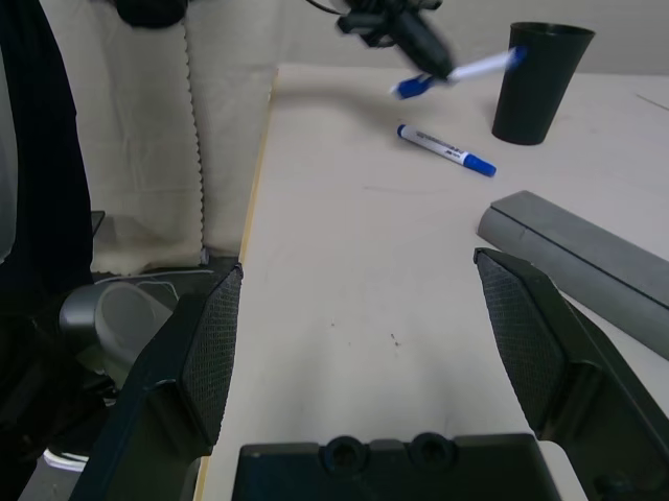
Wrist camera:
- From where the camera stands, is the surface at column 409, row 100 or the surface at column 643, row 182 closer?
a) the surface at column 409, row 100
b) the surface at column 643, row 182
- b) the surface at column 643, row 182
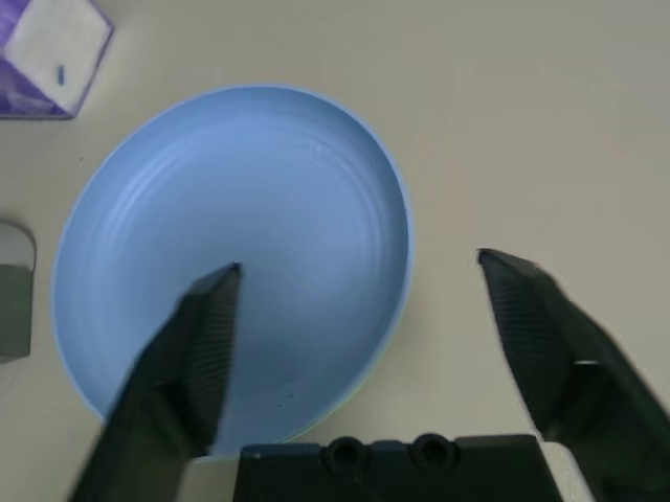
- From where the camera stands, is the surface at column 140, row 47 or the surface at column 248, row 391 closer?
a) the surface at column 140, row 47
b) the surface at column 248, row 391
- b) the surface at column 248, row 391
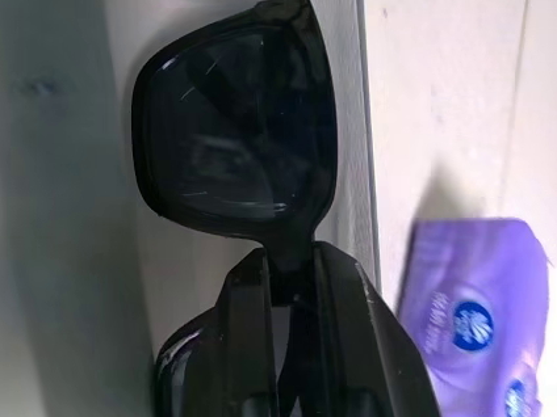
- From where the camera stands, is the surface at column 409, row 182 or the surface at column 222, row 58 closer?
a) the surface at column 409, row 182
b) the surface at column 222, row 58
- b) the surface at column 222, row 58
